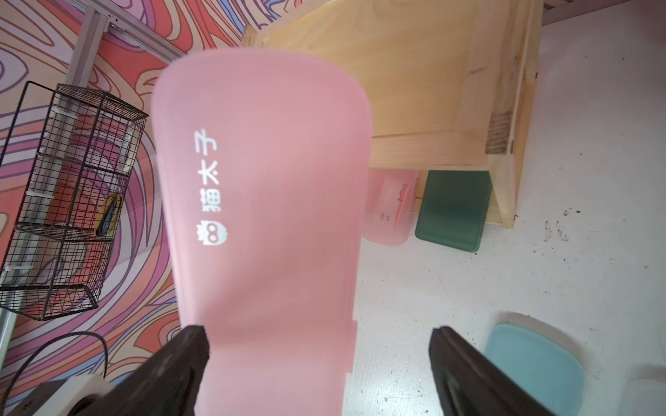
| horizontal and vertical TCP correction for the pink case at (x=262, y=124) | Left 2.2 cm; up 7.5 cm |
| the dark green case at (x=456, y=195) axial distance ahead of gripper | 19.5 cm |
| hand lateral shift for the dark green case at (x=456, y=195) | Right 16.0 cm |
| axial distance tip to the pink case at (x=262, y=124) | 2.4 cm |
